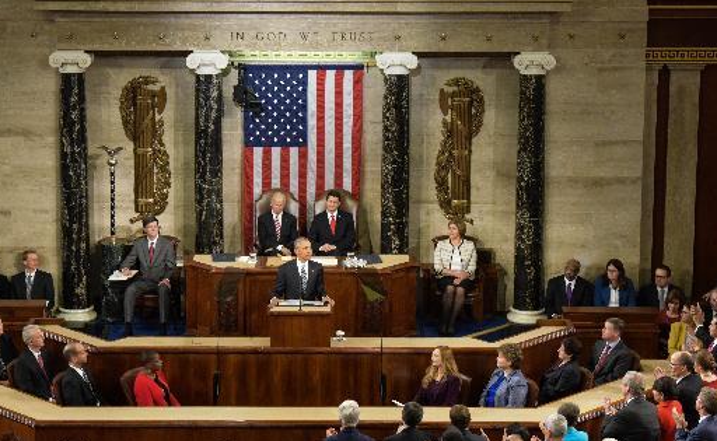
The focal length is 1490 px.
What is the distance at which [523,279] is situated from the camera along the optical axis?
63.2 ft

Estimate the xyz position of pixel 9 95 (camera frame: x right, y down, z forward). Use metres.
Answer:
(-4.44, -1.58, 18.78)

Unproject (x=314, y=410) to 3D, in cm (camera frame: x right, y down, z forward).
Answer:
(-42, 179, 1411)

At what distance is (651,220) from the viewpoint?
64.0ft

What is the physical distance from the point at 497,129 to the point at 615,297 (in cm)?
277

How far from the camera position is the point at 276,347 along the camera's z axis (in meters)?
15.4

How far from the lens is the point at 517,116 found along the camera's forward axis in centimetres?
1942

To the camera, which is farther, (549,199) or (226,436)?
(549,199)

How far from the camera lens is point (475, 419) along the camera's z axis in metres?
13.8

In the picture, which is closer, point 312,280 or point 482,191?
point 312,280

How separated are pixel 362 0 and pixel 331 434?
7675 millimetres

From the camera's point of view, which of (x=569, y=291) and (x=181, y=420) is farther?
(x=569, y=291)

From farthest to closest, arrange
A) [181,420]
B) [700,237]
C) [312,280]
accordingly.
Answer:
1. [700,237]
2. [312,280]
3. [181,420]

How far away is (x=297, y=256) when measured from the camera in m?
16.6

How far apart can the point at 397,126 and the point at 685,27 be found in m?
3.85

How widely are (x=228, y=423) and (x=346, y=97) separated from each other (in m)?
6.49

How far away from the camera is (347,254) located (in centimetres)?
1827

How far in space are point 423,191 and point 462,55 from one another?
1.88 metres

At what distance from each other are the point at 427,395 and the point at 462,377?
402 millimetres

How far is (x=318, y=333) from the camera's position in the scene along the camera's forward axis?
52.2 feet

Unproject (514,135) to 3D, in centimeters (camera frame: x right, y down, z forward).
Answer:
(203, -111, 1949)

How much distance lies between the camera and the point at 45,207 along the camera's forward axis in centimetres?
1899

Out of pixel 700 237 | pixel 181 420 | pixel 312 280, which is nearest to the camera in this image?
pixel 181 420
